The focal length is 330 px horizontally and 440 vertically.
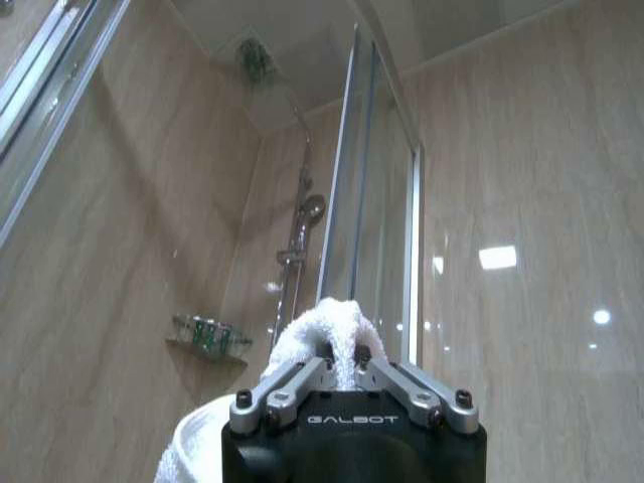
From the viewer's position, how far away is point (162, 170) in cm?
114.4

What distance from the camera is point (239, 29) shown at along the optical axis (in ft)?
3.930

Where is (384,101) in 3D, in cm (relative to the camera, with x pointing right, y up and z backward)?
(17.0, 30.9, -90.9)

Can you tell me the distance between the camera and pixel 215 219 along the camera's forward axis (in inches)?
51.66

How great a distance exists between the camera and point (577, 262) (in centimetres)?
75.1

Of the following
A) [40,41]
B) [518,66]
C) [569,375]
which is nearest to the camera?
[569,375]

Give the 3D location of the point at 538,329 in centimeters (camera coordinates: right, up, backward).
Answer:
(50.5, -14.4, -75.7)

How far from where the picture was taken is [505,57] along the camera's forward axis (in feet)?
3.322

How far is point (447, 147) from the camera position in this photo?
1.027 metres

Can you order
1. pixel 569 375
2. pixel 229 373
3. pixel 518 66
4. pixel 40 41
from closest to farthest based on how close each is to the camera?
pixel 569 375, pixel 40 41, pixel 518 66, pixel 229 373

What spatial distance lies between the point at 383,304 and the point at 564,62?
2.400ft

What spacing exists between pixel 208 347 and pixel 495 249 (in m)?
0.999

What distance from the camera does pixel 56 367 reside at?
88.8 cm

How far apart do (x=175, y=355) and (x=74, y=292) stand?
1.181 feet

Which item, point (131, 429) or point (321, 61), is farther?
point (321, 61)

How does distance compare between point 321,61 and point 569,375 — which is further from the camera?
point 321,61

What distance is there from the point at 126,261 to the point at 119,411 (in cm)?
35.3

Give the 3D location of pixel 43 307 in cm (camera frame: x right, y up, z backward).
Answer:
(-75.4, -12.0, -86.5)

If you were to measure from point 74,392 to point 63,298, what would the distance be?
20.6 cm

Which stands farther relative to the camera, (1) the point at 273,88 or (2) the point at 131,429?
(1) the point at 273,88

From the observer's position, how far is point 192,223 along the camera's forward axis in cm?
122.9

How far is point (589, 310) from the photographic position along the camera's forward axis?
2.343 feet

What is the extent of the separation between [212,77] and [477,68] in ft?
3.298
